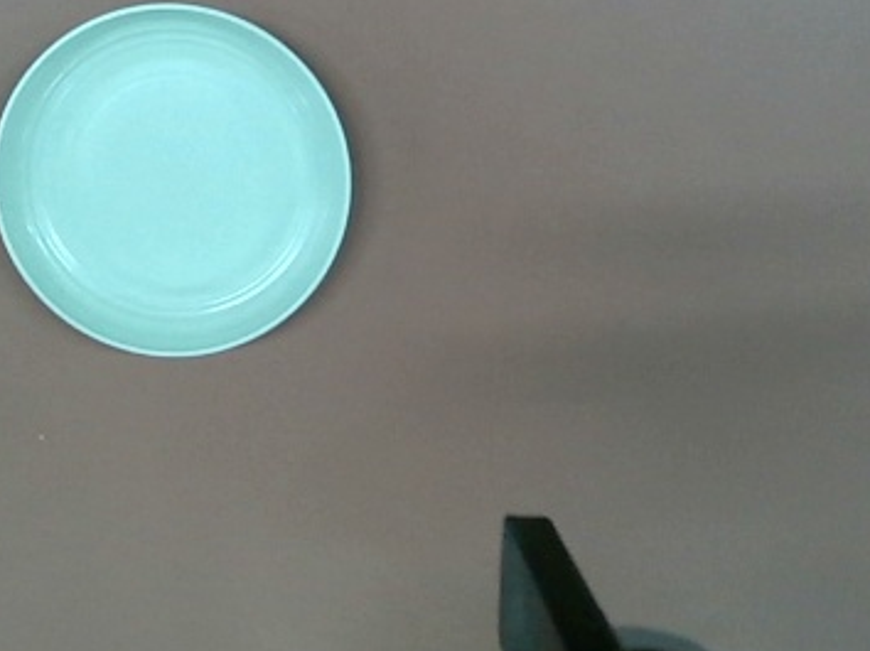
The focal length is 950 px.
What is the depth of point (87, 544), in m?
0.59
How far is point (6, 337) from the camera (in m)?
0.57
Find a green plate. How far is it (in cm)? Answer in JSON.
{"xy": [170, 151], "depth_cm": 54.3}
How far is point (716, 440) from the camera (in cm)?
58.1
